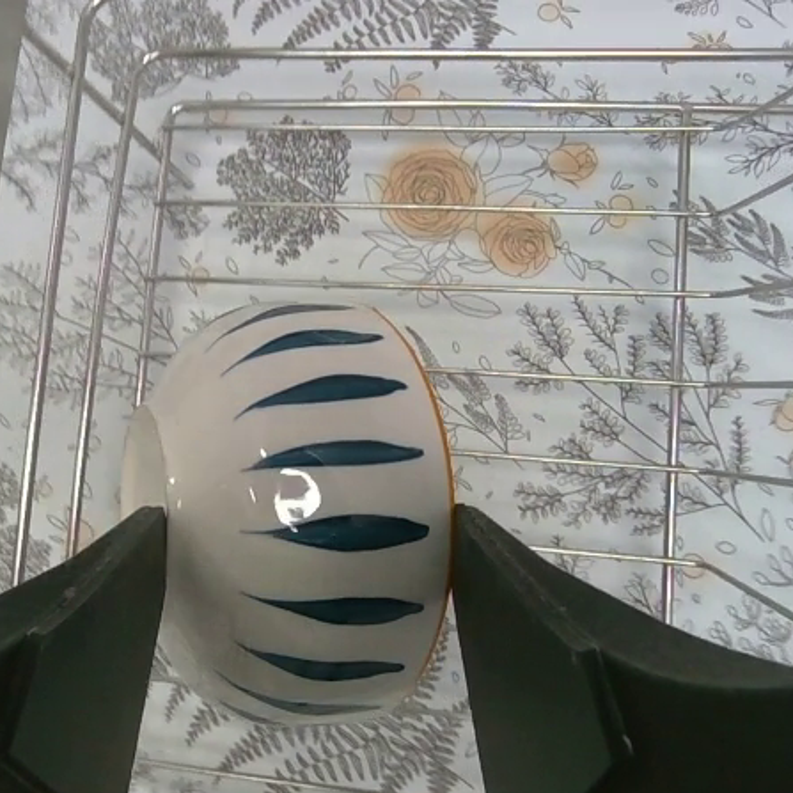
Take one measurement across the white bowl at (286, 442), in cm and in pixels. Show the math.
True span ≈ 9.3 cm
Opposite edges: (287, 304), (287, 722)
Span in the image = 722 - 304 = 418 px
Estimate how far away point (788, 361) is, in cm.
25.8
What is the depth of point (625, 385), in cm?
26.5
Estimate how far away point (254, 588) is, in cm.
13.8
